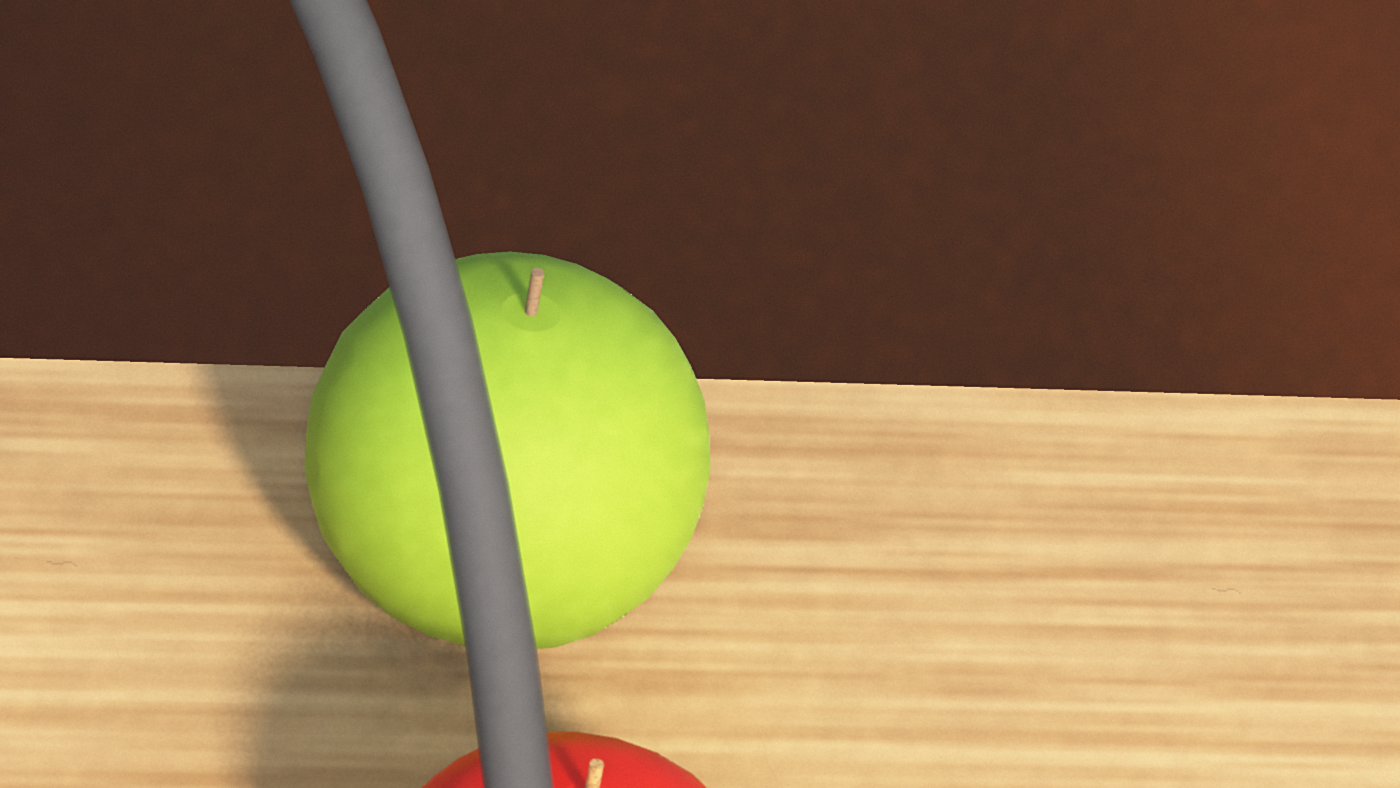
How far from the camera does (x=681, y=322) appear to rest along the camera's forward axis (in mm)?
2316

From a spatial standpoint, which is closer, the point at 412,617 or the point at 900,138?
the point at 412,617

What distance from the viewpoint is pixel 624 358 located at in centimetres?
103.7

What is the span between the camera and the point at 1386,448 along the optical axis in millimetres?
1158

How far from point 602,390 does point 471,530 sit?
17.76 inches

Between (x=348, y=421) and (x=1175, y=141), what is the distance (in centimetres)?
145.8

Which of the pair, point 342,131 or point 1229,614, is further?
point 1229,614

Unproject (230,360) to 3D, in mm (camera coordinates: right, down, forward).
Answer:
(-197, -14, 2256)

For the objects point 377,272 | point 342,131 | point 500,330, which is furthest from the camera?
point 377,272

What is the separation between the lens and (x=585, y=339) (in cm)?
103.5

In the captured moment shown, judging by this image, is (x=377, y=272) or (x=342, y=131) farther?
(x=377, y=272)

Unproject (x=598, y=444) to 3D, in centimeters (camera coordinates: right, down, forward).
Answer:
(-1.9, 1.0, 102.7)

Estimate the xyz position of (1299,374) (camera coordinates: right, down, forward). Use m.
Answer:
(0.262, -0.009, 2.351)

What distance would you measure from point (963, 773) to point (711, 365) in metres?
1.237

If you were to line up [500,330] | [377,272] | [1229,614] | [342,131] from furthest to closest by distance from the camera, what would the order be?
[377,272]
[1229,614]
[500,330]
[342,131]

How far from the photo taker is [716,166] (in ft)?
7.870

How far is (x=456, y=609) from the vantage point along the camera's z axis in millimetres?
1037

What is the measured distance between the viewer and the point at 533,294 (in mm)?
1032

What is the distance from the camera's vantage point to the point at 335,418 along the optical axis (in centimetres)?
103.9

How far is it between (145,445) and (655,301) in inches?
48.32

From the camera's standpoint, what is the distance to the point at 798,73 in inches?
96.74

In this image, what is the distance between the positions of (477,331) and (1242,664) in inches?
7.13

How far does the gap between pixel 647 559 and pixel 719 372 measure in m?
1.255
